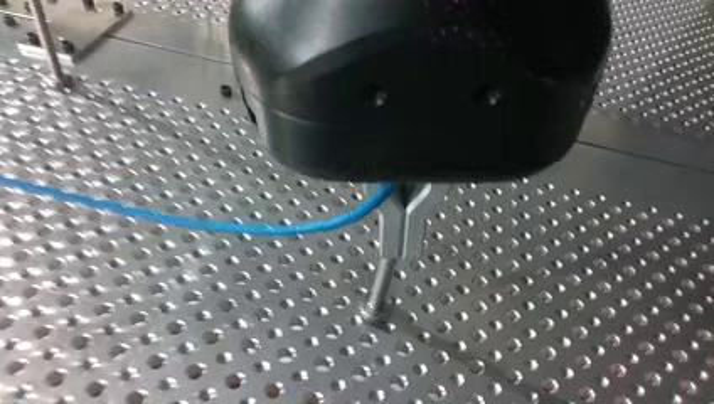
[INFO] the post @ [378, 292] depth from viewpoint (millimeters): 276
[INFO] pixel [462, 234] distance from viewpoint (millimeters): 346
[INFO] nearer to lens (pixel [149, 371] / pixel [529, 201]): pixel [149, 371]
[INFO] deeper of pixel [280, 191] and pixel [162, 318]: pixel [280, 191]
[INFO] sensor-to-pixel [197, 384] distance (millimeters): 250
